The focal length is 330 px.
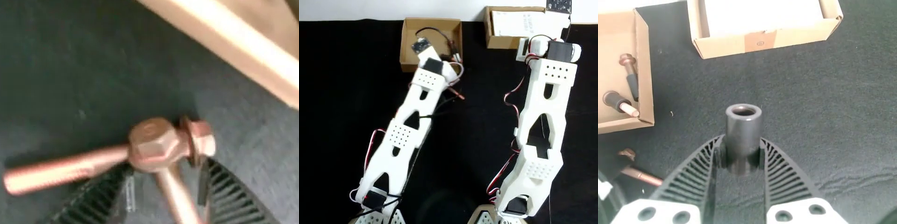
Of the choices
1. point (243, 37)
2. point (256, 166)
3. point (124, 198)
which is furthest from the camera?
point (256, 166)

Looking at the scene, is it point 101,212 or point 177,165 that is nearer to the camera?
point 101,212

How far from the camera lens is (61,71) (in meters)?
0.118

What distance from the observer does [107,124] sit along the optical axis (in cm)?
12.5

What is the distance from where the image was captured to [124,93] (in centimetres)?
12.4

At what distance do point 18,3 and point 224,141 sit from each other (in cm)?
9.0

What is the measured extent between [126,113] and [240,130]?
47mm

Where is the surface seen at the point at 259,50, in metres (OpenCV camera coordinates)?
(0.028, -0.016, 0.086)

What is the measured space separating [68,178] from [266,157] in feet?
0.269

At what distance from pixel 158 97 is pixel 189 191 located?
0.041 meters

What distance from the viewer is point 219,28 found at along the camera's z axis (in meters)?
0.083

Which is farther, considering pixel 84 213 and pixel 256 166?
pixel 256 166

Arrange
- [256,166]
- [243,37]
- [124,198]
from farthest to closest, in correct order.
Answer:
[256,166] → [124,198] → [243,37]

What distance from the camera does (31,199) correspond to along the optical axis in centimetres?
12.7

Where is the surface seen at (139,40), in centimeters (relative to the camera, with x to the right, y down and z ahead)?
(-0.3, -2.5, 12.1)

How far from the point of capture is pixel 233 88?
131mm

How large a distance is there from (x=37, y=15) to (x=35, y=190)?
6.2 cm

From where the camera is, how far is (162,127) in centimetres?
11.7

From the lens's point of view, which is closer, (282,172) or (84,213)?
(84,213)

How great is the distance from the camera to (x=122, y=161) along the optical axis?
0.127 m

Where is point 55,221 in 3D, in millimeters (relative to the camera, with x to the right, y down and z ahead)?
(-25, 29, 90)

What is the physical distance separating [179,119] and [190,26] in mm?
41

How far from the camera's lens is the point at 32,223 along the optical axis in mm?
129
